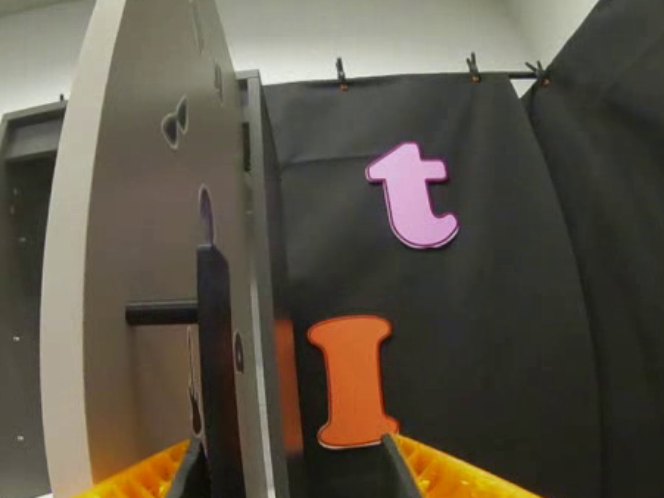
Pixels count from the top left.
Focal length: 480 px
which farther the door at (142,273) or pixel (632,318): pixel (632,318)
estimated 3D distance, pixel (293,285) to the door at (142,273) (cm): 72.9
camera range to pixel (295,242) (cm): 92.6
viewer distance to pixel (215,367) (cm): 14.4
